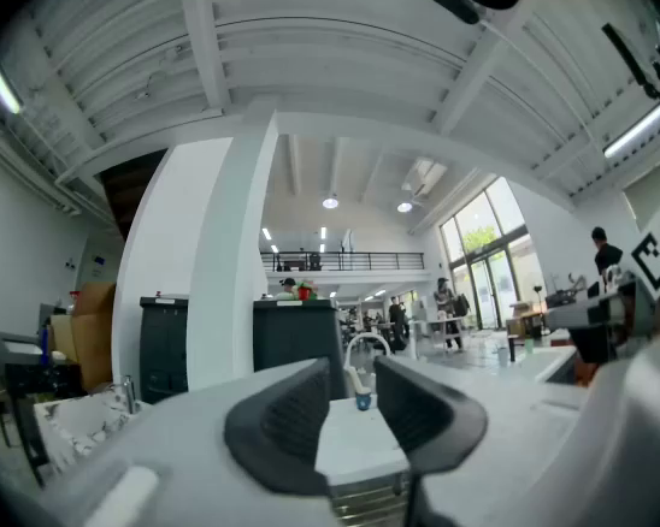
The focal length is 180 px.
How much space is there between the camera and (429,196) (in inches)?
229.95

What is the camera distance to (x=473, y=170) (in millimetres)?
3846

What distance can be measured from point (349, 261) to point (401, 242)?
2.321 m

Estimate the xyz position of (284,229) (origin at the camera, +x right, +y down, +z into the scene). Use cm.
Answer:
(-164.7, -125.3, 652.0)

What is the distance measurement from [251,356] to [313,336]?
340mm

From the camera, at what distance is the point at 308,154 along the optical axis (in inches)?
204.36

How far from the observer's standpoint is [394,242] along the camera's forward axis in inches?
264.08

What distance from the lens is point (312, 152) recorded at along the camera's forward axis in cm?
511.2

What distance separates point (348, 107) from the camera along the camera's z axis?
1223mm

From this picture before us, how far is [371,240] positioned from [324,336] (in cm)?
604.6

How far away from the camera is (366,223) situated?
6.821 m

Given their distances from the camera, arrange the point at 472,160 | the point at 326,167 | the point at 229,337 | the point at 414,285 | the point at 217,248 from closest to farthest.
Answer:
the point at 229,337 < the point at 217,248 < the point at 472,160 < the point at 326,167 < the point at 414,285

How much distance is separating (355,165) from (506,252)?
5.192m

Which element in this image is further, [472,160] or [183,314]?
[472,160]

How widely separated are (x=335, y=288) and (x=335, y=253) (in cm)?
122.3

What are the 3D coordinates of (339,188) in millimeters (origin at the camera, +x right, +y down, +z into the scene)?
(305, -2737, 6337)

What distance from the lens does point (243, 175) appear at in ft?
2.878

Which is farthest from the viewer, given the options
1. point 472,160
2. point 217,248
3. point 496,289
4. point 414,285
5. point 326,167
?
point 414,285

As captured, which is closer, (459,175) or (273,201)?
(459,175)

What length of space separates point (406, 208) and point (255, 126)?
604.4 cm

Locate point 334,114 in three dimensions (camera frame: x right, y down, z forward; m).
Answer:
(0.014, -1.144, 1.181)

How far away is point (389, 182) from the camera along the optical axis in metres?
5.843
